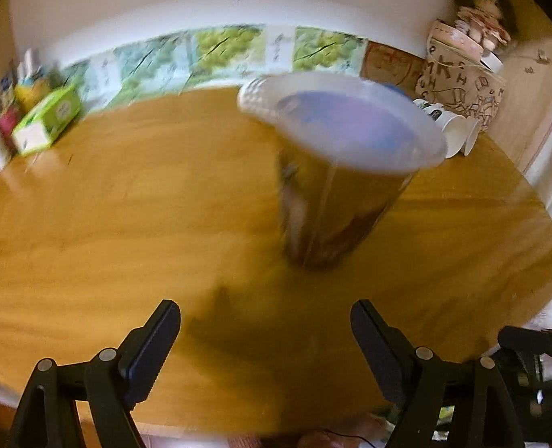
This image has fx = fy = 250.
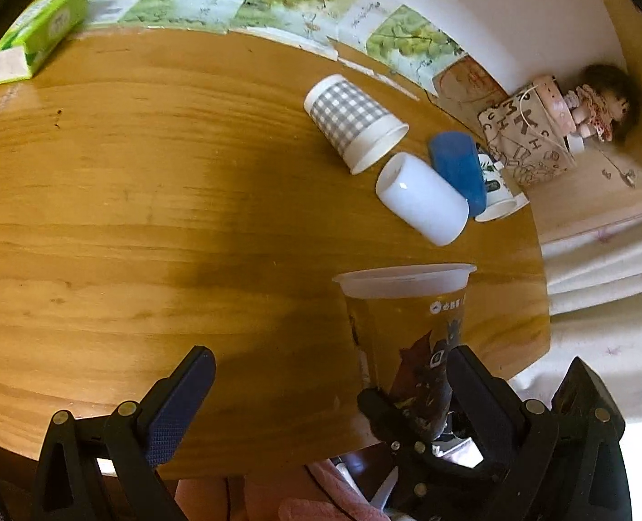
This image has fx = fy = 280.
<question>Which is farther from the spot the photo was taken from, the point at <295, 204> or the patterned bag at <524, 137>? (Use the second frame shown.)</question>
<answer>The patterned bag at <524, 137></answer>
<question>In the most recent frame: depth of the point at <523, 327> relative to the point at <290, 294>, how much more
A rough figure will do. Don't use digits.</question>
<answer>One hundred eighty-eight millimetres</answer>
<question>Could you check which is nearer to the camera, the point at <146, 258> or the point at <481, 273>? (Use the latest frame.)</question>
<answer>The point at <146, 258></answer>
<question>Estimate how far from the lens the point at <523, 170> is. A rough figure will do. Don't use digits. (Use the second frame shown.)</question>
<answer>Four hundred sixty-four millimetres</answer>
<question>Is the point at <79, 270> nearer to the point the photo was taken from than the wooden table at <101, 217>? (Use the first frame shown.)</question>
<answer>Yes</answer>
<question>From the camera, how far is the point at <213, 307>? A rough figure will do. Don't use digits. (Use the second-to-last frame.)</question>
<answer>One hundred fifty millimetres</answer>
